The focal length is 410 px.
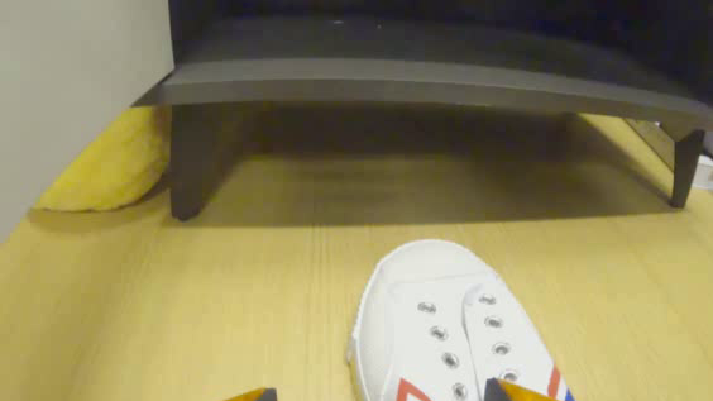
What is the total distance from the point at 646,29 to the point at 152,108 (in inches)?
19.32

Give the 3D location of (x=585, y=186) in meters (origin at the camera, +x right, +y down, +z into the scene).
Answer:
(0.205, -0.014, 0.321)

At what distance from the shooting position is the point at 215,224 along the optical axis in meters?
0.266

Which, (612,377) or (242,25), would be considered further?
(242,25)

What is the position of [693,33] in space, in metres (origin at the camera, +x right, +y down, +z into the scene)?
(0.324, -0.186, 0.257)

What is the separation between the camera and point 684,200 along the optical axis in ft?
0.965

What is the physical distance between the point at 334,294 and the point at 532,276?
124mm

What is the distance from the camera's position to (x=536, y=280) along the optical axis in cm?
23.0

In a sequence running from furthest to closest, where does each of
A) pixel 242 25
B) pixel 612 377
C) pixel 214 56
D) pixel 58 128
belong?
pixel 242 25, pixel 214 56, pixel 612 377, pixel 58 128

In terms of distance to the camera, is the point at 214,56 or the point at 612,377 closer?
the point at 612,377

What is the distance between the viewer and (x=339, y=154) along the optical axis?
1.143 feet

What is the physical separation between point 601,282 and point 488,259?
8.0 centimetres

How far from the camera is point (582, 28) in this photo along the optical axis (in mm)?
423

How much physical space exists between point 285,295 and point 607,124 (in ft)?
1.542

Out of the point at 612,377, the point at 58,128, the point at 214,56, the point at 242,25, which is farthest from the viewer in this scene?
the point at 242,25

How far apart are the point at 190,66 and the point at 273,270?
0.147 m

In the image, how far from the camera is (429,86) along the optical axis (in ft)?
0.646

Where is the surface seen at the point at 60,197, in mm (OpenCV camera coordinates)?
(-218, -1, 239)

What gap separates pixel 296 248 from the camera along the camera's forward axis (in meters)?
0.251

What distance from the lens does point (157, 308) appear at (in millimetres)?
205

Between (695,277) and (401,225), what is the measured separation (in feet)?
0.787

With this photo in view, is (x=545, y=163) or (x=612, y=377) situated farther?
(x=545, y=163)

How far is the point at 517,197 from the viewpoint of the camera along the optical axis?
0.995 feet
